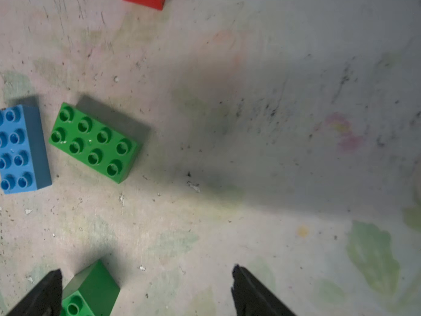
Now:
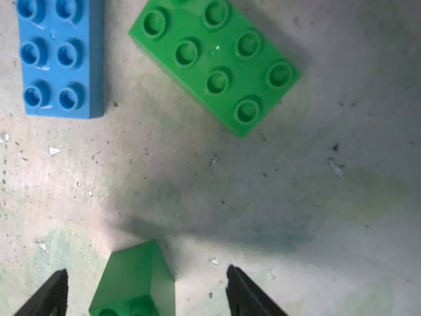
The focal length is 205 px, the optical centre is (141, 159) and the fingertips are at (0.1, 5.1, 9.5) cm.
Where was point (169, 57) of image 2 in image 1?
[67, 151]
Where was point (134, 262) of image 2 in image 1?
[84, 278]
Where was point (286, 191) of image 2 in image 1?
[170, 208]
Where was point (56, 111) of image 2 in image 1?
[18, 190]
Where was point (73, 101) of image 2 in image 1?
[25, 183]
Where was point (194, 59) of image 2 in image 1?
[79, 149]
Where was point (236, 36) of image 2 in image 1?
[96, 134]
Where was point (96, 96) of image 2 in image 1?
[42, 175]
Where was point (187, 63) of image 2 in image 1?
[76, 151]
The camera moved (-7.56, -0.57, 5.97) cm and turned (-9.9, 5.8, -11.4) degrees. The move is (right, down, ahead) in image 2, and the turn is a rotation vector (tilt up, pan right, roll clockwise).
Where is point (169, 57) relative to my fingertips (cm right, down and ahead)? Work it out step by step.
Same point in image 1: (67, 151)
Lens distortion: small
With the camera's turn undone = (67, 151) rotated by (9.9, -5.8, 11.4) degrees = (47, 96)
Disparity in x = 47 - 169 = -122 px
Pixels from centre = 47 - 141 = -94 px
Depth = (focal length * move right - pixels from centre * move ahead) / disparity = (205 * (-7.56) - (-94) * 5.97) / (-122) = (-1549.8 - (-561.18)) / (-122) = -988.62 / (-122) = 8.1 cm
Right of the camera: about 1.1 cm
Down from the camera: about -3.7 cm
Offset = (right, down, depth) - fingertips = (1.1, -3.7, 8.1) - (0.1, 5.1, 9.5) = (1.0, -8.8, -1.4) cm
If I closed now, would that point be between the fingertips? no
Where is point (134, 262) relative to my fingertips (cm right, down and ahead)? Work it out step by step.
Same point in image 1: (84, 278)
Lens distortion: small
With the camera's turn undone = (84, 278) rotated by (9.9, -5.8, 11.4) degrees = (48, 224)
Disparity in x = 48 - 134 = -86 px
Pixels from centre = 48 - 141 = -93 px
Depth = (focal length * move right - pixels from centre * move ahead) / disparity = (205 * (-7.56) - (-93) * 5.97) / (-86) = (-1549.8 - (-555.21)) / (-86) = -994.59 / (-86) = 11.6 cm
Right of the camera: about -0.5 cm
Down from the camera: about 5.4 cm
Offset = (right, down, depth) - fingertips = (-0.5, 5.4, 11.6) - (0.1, 5.1, 9.5) = (-0.6, 0.3, 2.1) cm
If I closed now, would that point be between the fingertips? no
